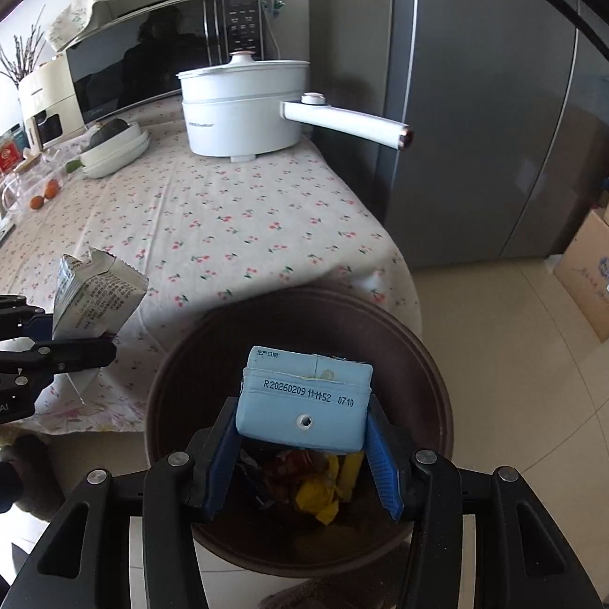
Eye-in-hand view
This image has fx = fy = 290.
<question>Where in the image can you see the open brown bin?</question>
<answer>[431, 375]</answer>
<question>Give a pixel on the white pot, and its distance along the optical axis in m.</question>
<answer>[244, 112], 0.346 meters</answer>
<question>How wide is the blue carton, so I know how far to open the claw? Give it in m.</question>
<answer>0.048 meters</answer>
